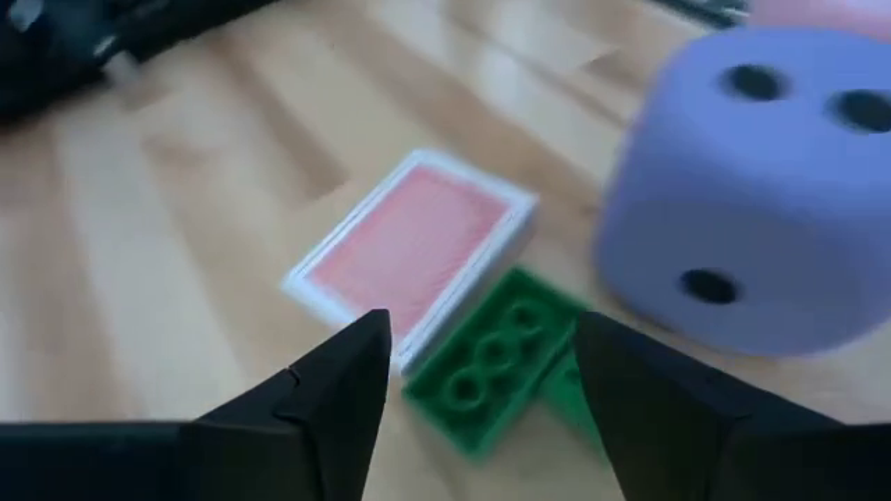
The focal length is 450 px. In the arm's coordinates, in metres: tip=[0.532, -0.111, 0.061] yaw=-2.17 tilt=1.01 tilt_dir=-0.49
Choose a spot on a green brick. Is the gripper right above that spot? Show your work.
Green brick: pixel (496, 365)
Where the gripper would land: (505, 401)
Gap right in the image ≈ -0.002 m
Gap up in the image ≈ 0.012 m
Image right, in the arm's axes = (cos(yaw), sin(yaw)) = (cos(-2.17), sin(-2.17)) = (-0.564, -0.826)
Image up, in the arm's axes = (-sin(yaw), cos(yaw)) = (0.826, -0.564)
Move = gap right × image right + gap up × image up = -0.002 × (-0.564, -0.826) + 0.012 × (0.826, -0.564) = (0.011, -0.005) m
New position = tip + move = (0.532, -0.111) + (0.011, -0.005) = (0.543, -0.116) m
Length of the move = √(0.011² + (-0.005)²) = 0.012 m
Lined up (within 0.02 m)? 0.012 < 0.02, so yes
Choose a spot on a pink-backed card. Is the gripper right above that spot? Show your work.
Pink-backed card: pixel (416, 251)
Where the gripper would land: (505, 401)
Gap right in the image ≈ -0.031 m
Gap up in the image ≈ 0.062 m
Image right, in the arm's axes = (cos(yaw), sin(yaw)) = (cos(-2.17), sin(-2.17)) = (-0.564, -0.826)
Image up, in the arm's axes = (-sin(yaw), cos(yaw)) = (0.826, -0.564)
Move = gap right × image right + gap up × image up = -0.031 × (-0.564, -0.826) + 0.062 × (0.826, -0.564) = (0.069, -0.009) m
New position = tip + move = (0.532, -0.111) + (0.069, -0.009) = (0.601, -0.120) m
Length of the move = √(0.069² + (-0.009)²) = 0.070 m
Lined up (within 0.02 m)? 0.070 ≥ 0.02, so no
